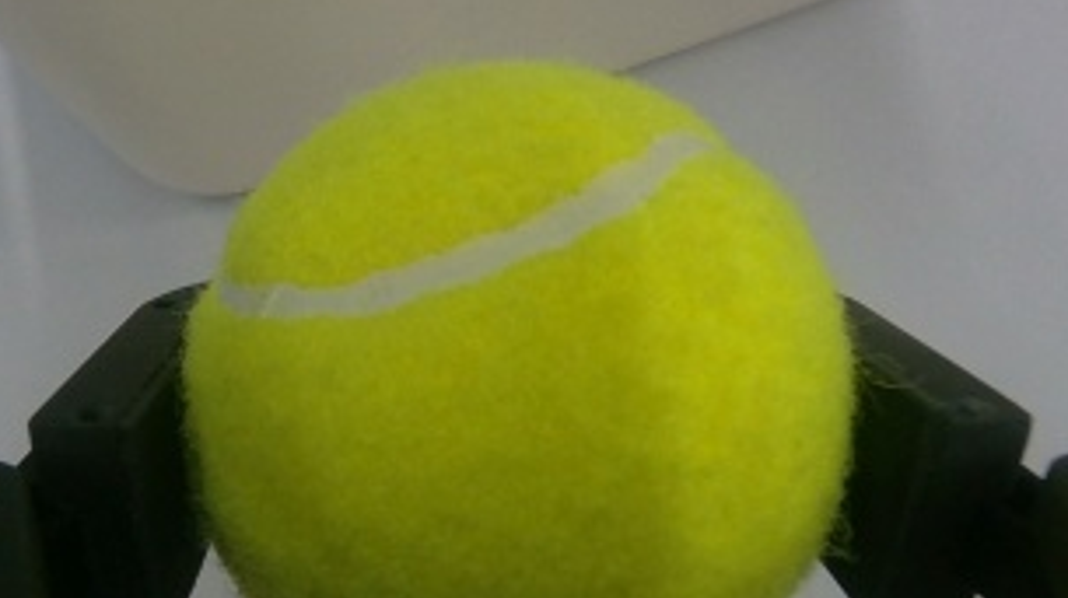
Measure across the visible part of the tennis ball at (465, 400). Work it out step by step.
Actual size ≈ 6.3 cm
Edges: (189, 418), (849, 377)
Apparent size = sqrt((849 - 189)^2 + (418 - 377)^2) = 661 px
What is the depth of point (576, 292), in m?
0.06
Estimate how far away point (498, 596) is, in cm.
6.1
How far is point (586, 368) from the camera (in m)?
0.06
